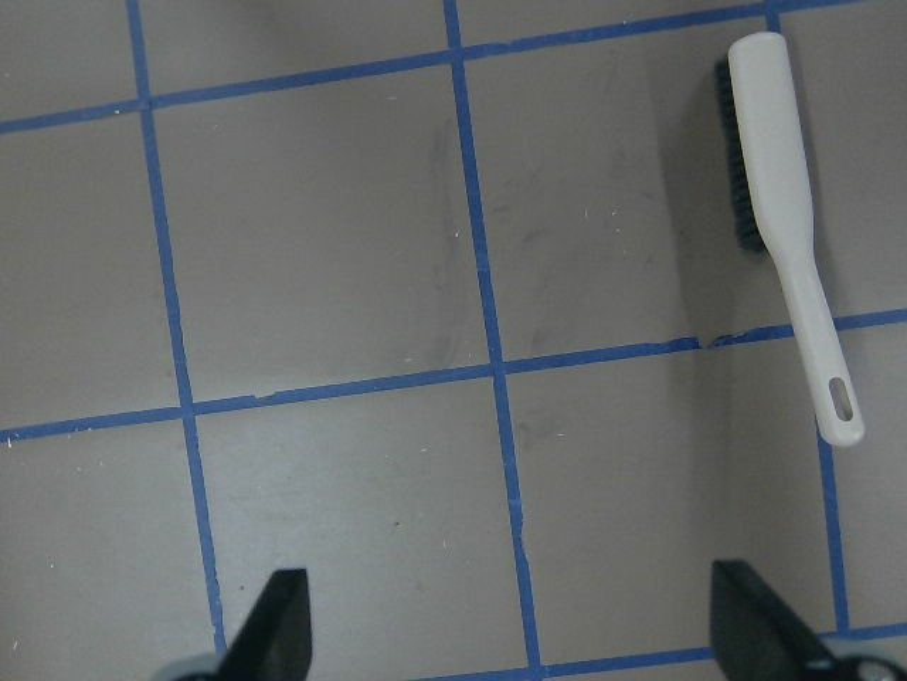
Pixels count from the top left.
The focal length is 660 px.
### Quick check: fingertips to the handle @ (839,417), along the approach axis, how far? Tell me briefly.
Looks like 25.4 cm.

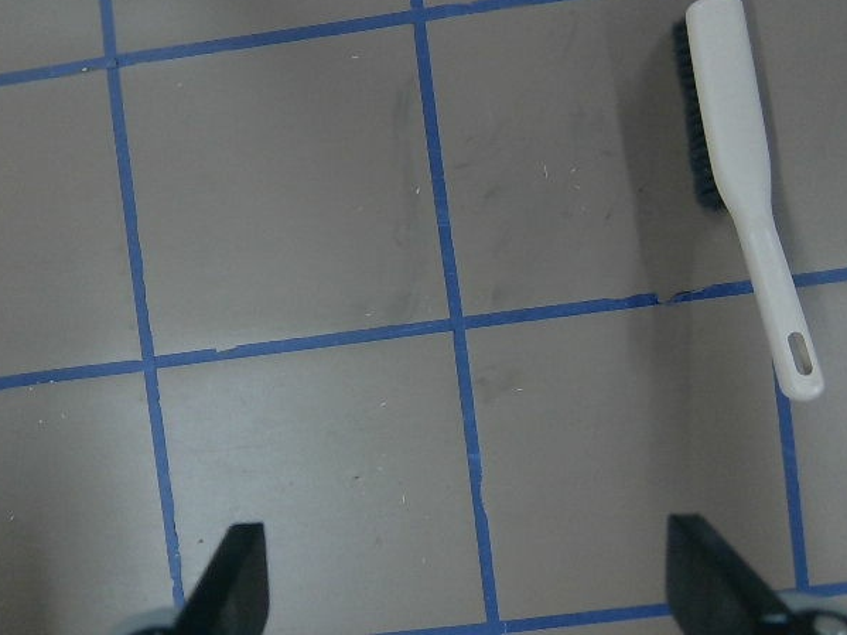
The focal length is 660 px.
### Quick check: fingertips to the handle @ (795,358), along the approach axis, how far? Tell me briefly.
Looks like 25.8 cm.

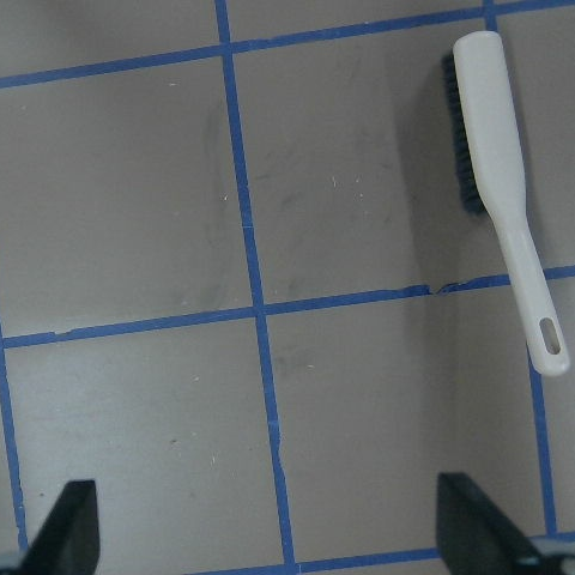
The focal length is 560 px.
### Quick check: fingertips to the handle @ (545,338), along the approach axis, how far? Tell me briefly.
Looks like 25.6 cm.

